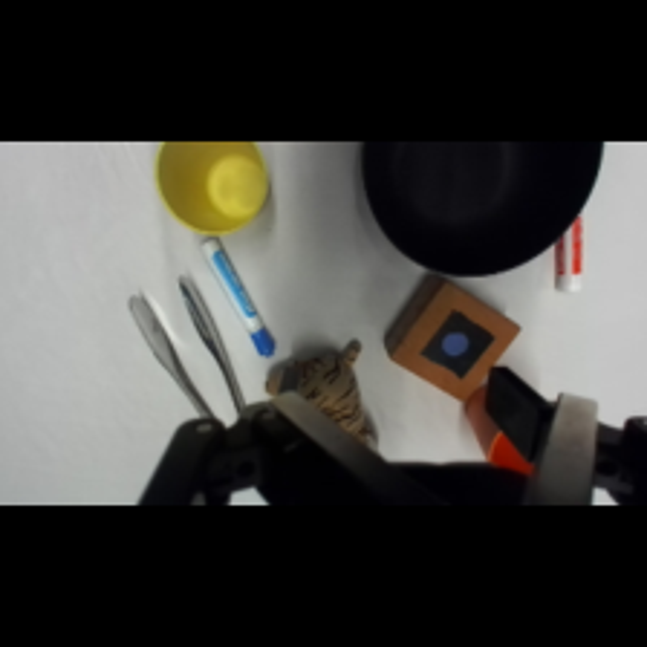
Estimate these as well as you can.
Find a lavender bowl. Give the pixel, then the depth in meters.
Not in this picture.

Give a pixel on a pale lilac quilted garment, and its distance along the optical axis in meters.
No pale lilac quilted garment in view.

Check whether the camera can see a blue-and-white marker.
Yep.

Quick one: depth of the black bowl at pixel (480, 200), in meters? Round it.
~0.32 meters.

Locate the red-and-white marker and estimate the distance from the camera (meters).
(570, 258), 0.32 meters

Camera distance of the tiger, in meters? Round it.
~0.32 meters.

